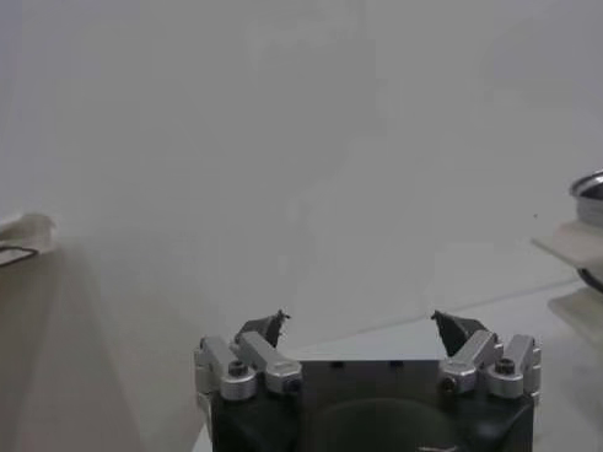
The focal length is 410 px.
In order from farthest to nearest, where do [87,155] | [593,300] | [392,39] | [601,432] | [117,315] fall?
[117,315]
[87,155]
[392,39]
[601,432]
[593,300]

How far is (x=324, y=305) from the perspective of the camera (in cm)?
67.9

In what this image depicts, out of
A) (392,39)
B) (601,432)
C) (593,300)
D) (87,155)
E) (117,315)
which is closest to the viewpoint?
(593,300)

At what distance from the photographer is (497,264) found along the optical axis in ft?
2.15

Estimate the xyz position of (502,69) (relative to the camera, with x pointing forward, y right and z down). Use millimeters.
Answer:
(589, 307, -239)

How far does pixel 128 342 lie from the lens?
0.71 metres

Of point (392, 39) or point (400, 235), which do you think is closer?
point (392, 39)

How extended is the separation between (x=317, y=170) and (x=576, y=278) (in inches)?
18.87

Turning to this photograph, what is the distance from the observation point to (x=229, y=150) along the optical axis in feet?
2.06

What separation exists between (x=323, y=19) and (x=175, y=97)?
0.806 feet

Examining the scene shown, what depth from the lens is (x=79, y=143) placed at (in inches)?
24.87

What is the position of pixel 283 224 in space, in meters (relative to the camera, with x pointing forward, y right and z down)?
(0.652, -0.028, -0.003)

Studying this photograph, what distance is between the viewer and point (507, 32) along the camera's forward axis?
1.893 ft

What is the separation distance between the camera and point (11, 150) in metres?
0.64

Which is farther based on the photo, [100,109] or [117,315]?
[117,315]

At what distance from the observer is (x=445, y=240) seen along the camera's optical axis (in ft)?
2.13

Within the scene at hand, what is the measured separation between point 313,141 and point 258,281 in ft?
0.80

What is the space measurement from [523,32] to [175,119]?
1.768 ft

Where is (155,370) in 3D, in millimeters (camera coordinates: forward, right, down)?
(716, -250, 248)

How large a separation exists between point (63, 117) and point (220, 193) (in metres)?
0.25

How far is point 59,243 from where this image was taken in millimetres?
670

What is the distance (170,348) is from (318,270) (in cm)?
28.7

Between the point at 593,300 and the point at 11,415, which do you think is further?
the point at 11,415
